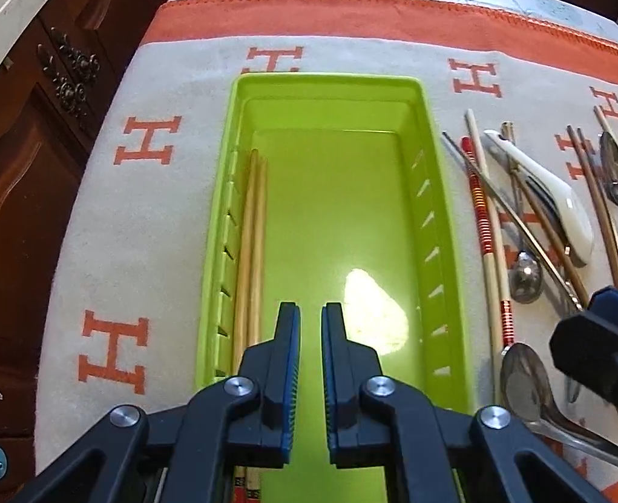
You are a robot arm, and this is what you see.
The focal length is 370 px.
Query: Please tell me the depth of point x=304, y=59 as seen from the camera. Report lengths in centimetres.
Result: It's roughly 27.8 cm from the lens.
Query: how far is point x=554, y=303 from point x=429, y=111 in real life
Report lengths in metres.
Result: Somewhere around 0.148 m.
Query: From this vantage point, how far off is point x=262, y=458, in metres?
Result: That's 0.072 m.
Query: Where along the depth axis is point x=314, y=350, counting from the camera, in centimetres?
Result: The camera is 19.5 cm from point x=314, y=350.
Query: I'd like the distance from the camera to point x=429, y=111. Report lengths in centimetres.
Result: The camera is 19.9 cm from point x=429, y=111.
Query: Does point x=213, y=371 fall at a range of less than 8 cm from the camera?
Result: No
